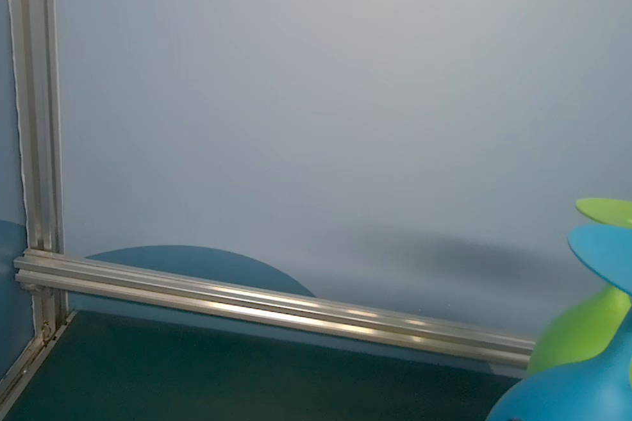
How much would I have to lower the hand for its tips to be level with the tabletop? 341 mm.
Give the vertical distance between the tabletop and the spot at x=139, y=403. 0 mm.
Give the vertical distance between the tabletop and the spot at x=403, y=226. 177 mm.
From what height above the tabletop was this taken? 428 mm.
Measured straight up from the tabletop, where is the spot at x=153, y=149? 216 mm.
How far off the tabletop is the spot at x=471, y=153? 278 mm.
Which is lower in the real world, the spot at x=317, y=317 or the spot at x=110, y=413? The spot at x=110, y=413.
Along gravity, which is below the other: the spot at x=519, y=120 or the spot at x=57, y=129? The spot at x=57, y=129.
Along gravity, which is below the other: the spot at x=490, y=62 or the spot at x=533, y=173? The spot at x=533, y=173.
